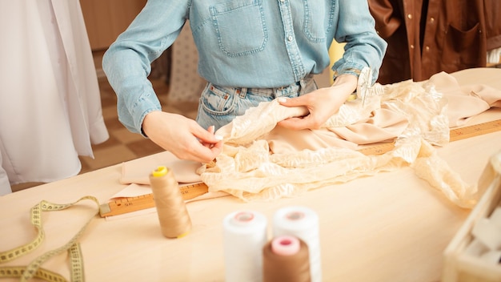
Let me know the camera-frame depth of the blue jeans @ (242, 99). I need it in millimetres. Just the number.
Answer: 1980
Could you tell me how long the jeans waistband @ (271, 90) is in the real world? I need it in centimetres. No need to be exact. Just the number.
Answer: 28
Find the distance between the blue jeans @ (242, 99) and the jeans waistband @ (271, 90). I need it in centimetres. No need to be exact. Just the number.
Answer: 8
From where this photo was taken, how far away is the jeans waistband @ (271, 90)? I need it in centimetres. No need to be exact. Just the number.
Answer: 200
